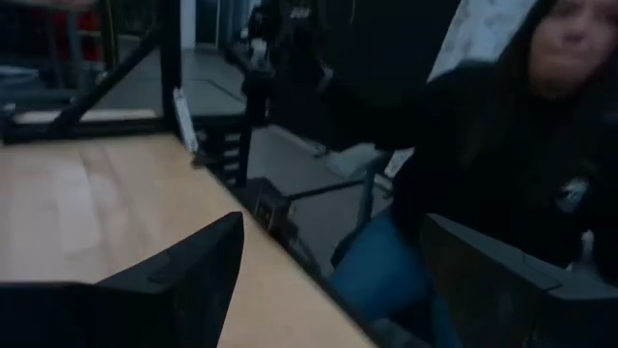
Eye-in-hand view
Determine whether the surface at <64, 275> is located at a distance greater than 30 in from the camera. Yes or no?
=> No.
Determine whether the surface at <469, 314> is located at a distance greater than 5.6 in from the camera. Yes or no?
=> No.
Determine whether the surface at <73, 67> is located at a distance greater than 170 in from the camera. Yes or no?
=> No.
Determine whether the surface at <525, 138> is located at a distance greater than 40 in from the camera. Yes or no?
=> No.
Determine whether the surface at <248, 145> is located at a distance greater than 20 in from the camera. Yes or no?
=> Yes.
